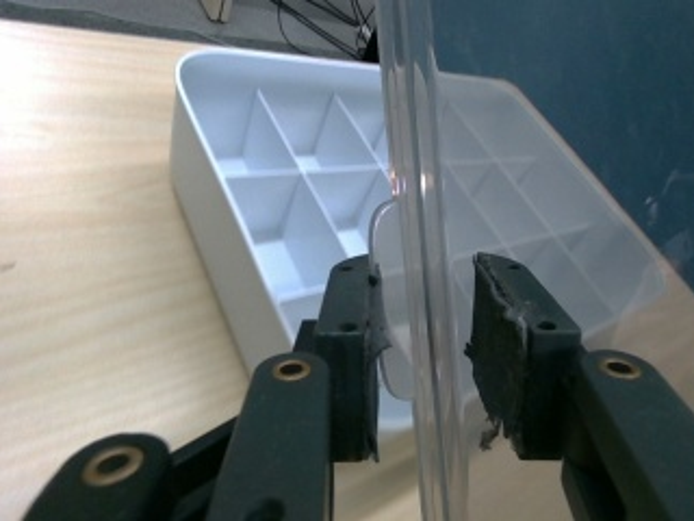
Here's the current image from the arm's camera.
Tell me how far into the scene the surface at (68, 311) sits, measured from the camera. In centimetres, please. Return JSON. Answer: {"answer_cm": 24.3}
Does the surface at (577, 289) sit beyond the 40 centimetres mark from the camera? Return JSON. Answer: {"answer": false}
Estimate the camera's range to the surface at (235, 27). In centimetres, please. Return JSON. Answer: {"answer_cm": 155.1}
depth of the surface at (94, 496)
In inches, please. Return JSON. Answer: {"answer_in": 2.1}
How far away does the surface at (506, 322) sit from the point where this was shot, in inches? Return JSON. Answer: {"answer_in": 3.2}
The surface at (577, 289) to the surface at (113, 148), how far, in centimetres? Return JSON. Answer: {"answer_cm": 28.6}
